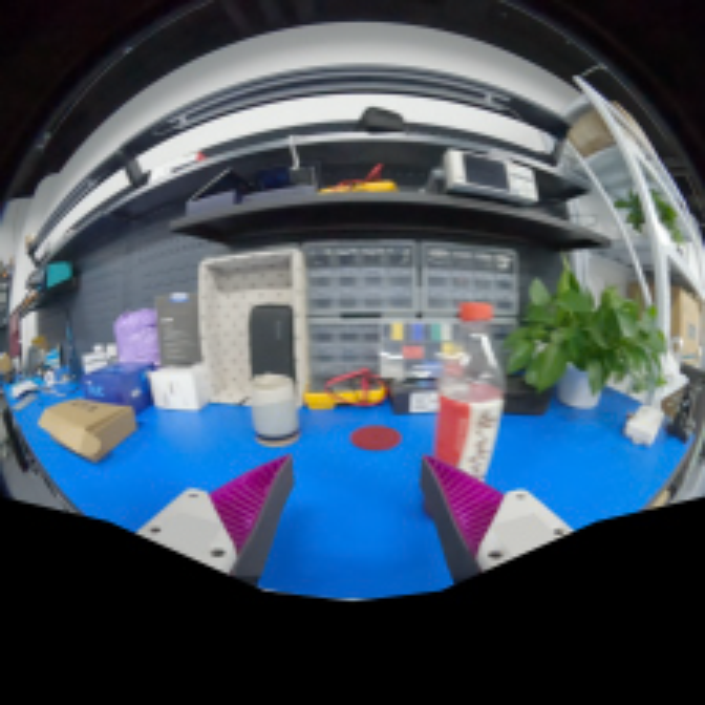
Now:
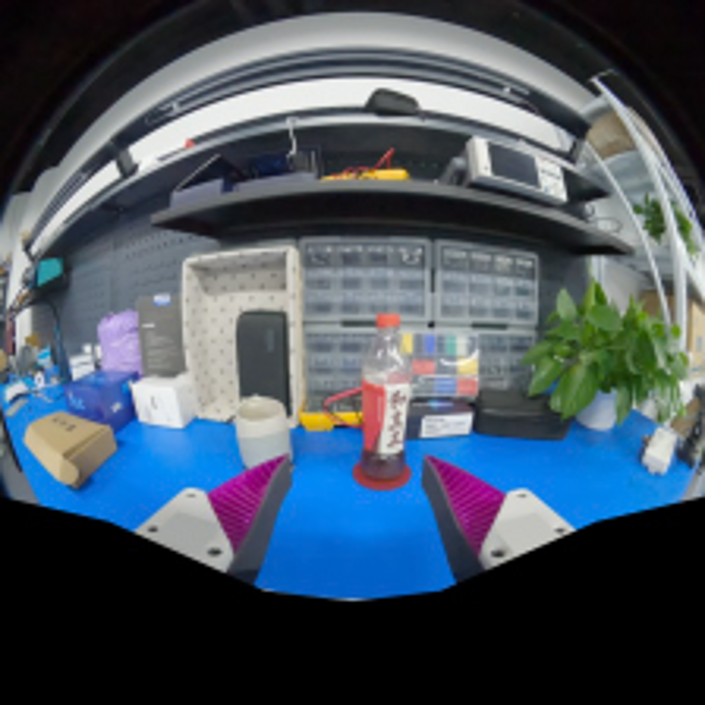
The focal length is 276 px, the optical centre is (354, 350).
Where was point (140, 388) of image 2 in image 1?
[158, 376]
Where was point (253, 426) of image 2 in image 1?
[266, 394]
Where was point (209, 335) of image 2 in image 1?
[222, 328]
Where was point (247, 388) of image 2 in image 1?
[259, 368]
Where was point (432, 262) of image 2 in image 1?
[419, 261]
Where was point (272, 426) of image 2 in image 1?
[283, 394]
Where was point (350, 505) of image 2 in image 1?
[348, 461]
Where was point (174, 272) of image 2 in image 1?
[186, 274]
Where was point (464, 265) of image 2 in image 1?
[447, 263]
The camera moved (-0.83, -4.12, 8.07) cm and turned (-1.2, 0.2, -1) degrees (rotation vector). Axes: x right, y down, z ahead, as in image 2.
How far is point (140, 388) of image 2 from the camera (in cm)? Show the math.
Same point in image 1: (158, 376)
Lens distortion: too large to triangulate
Depth ~ 45.4 cm
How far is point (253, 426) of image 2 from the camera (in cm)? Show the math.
Same point in image 1: (266, 394)
Lens distortion: too large to triangulate
Depth ~ 33.0 cm
